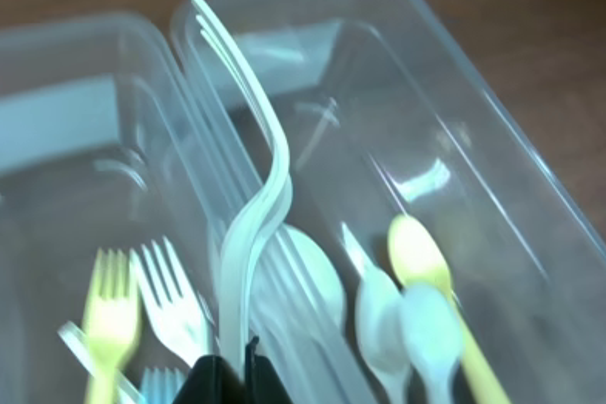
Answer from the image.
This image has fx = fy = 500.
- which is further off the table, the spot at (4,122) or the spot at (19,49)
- the spot at (19,49)
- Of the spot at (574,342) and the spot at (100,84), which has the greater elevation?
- the spot at (100,84)
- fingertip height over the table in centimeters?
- 17.5cm
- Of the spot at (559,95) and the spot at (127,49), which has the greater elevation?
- the spot at (127,49)
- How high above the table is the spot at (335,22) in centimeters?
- 6.7cm
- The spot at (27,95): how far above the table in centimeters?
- 6.6cm
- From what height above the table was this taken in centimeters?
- 27.4cm
